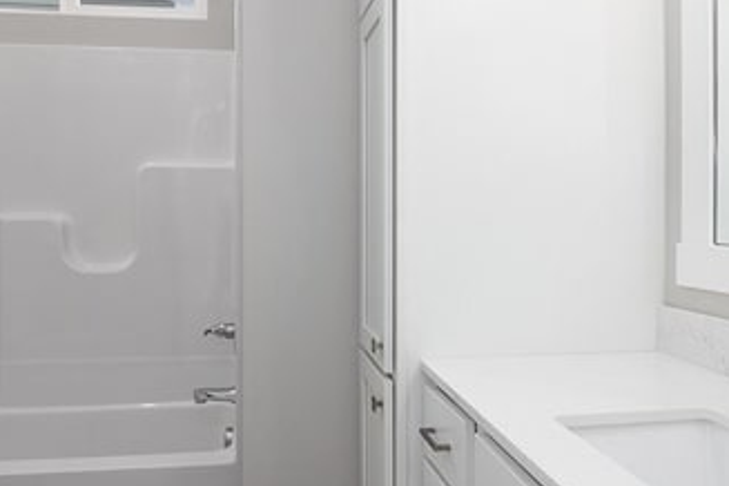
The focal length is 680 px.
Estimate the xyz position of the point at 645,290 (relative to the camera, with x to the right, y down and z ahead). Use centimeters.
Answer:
(60, 10, 149)

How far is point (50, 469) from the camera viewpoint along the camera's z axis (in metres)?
1.98

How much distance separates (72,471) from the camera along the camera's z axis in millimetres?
1976

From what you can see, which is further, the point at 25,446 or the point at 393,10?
the point at 25,446

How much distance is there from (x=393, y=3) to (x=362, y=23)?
1.09 feet

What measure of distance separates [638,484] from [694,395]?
0.44 meters

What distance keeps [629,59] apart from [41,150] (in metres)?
2.13

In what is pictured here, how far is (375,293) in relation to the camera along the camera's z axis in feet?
5.13

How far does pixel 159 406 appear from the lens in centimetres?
262

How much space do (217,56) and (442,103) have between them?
5.07 feet

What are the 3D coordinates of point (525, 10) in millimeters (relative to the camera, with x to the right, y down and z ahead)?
(331, -484, 1391)

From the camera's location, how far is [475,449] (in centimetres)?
108

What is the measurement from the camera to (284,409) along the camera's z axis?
5.79 feet

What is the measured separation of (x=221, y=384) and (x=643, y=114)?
74.5 inches

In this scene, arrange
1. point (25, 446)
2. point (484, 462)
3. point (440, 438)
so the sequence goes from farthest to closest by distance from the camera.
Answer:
1. point (25, 446)
2. point (440, 438)
3. point (484, 462)

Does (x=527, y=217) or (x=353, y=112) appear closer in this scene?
(x=527, y=217)

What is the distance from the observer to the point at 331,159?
5.77ft

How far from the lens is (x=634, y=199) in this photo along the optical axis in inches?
57.7

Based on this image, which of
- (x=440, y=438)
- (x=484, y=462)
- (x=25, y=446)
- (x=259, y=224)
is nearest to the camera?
(x=484, y=462)

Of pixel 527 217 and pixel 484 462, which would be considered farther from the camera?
pixel 527 217

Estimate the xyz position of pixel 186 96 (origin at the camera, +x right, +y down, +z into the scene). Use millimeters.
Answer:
(-705, -579, 2646)

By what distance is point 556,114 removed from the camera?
1416 mm

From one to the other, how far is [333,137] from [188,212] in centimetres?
111
